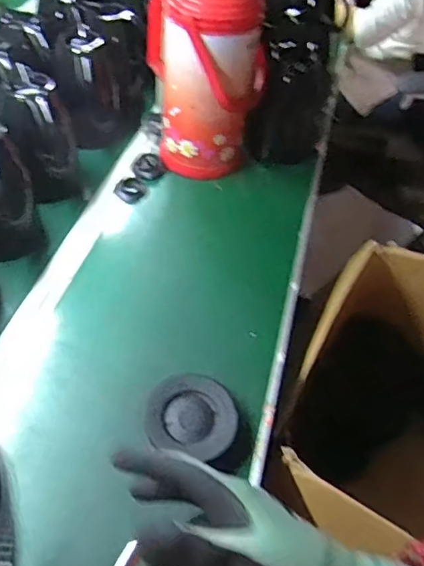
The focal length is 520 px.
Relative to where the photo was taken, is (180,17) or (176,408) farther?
(180,17)

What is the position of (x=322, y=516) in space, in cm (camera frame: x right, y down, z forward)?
(12.9, 27.4, 64.3)

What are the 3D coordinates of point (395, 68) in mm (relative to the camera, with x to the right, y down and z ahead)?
(523, -613, 1469)

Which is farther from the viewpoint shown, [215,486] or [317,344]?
[317,344]

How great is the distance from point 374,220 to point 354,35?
1.690ft

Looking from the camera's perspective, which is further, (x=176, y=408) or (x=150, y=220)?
(x=150, y=220)

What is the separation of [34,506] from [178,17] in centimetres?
68.1

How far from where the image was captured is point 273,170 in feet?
3.19

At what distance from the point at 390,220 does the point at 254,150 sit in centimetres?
63.5

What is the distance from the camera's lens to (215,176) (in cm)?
93.4

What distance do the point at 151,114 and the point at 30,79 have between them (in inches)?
11.15

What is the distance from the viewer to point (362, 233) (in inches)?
63.77

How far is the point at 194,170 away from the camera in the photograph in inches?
36.59

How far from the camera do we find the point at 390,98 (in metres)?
1.52

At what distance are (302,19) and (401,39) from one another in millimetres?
515

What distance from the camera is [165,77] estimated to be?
86.6 cm

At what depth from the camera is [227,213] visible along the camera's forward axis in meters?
0.94

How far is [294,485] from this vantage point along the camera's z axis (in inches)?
25.84

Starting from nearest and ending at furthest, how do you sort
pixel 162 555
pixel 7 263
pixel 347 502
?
1. pixel 162 555
2. pixel 347 502
3. pixel 7 263

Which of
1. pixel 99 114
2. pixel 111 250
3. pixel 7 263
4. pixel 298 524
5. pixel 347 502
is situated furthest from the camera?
pixel 99 114

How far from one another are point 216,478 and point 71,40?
0.82 metres

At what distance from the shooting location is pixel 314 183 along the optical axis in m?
0.95

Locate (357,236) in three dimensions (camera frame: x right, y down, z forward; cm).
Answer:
(45.2, -14.8, 163.9)
